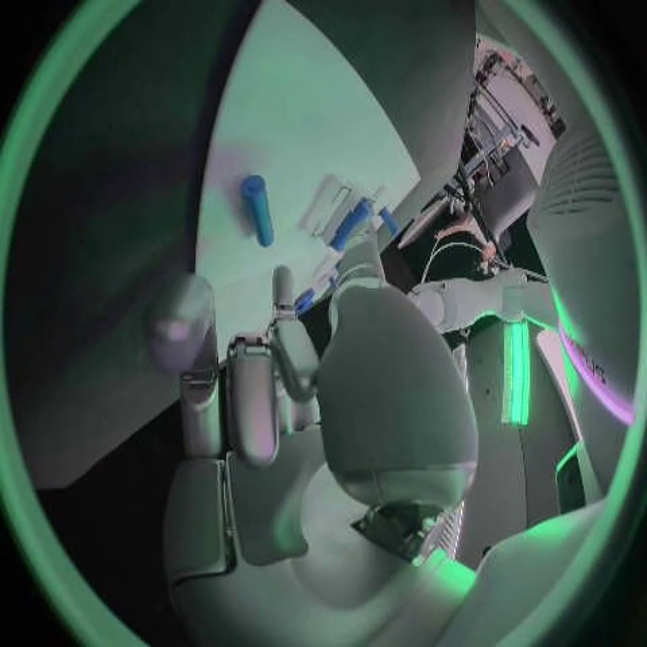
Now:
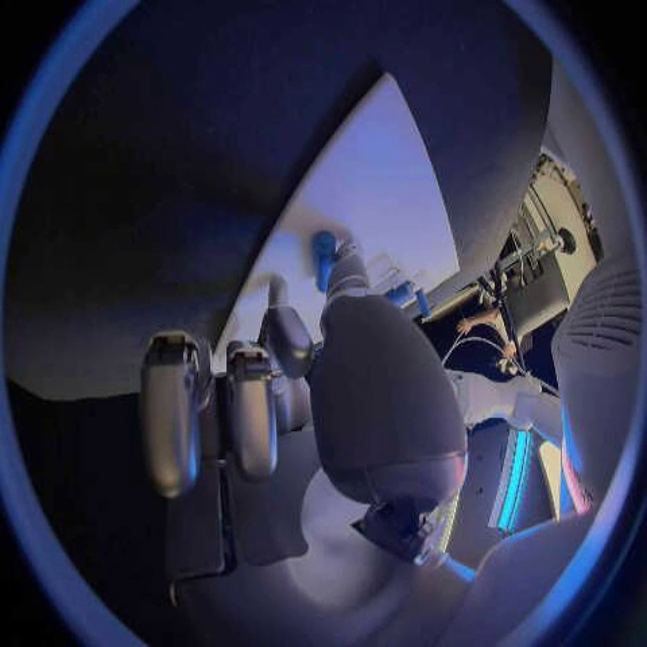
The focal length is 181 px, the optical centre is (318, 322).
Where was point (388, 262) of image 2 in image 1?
[337, 183]
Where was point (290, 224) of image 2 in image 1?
[218, 180]
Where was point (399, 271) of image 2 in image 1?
[352, 190]
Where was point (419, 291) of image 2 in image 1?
[383, 211]
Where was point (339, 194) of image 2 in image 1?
[258, 129]
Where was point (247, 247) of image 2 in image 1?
[184, 222]
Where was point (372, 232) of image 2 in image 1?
[310, 158]
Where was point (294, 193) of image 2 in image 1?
[211, 146]
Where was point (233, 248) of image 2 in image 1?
[172, 230]
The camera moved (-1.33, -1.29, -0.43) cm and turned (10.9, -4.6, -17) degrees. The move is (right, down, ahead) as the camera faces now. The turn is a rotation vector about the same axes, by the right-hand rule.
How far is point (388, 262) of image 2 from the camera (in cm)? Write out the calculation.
Match in image 1: (337, 183)
Lens distortion: too large to triangulate
Depth by eye ≈ 15.9 cm
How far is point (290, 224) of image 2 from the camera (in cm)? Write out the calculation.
Match in image 1: (218, 180)
Lens distortion: too large to triangulate
Depth by eye ≈ 9.6 cm
